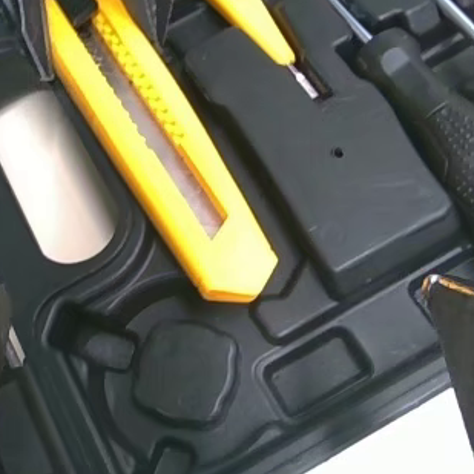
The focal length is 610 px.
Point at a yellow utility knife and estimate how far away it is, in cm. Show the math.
Position in the image: (143, 135)
Edges: (109, 154), (189, 103)
Span in pixels = √((189 - 109)² + (154 - 103)²) = 95 px
Real span ≈ 2.8 cm
Depth = focal length · real span / span in pixels = 610 · 2.8 / 95 = 18.0 cm
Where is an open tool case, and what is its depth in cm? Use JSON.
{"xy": [344, 166], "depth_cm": 17.4}
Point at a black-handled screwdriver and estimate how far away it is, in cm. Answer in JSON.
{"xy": [473, 166], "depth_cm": 16.2}
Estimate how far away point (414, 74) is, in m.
0.179
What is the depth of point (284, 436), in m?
0.143
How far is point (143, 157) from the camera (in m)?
0.170
